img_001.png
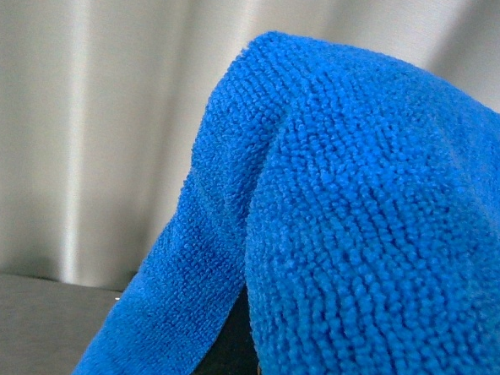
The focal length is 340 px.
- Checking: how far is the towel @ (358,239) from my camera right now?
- 5.6 cm
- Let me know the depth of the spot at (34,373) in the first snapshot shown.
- 43.0 cm
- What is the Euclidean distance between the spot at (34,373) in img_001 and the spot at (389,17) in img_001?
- 62.0 cm
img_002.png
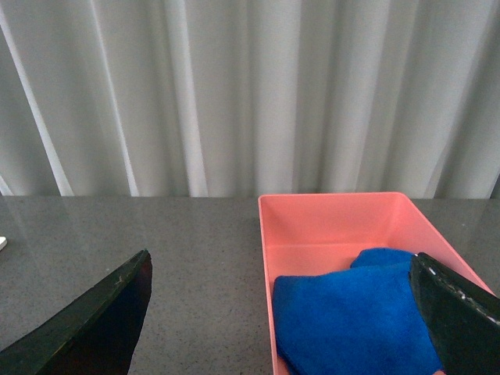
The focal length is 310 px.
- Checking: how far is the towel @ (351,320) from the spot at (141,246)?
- 38.0 cm
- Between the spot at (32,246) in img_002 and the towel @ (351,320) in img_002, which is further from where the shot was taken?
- the spot at (32,246) in img_002
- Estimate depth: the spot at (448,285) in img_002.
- 8.1 cm
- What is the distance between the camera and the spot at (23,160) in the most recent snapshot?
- 69.7 cm
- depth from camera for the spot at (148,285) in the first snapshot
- 10.9 cm
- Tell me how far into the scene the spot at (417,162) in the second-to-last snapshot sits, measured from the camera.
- 6.0 cm
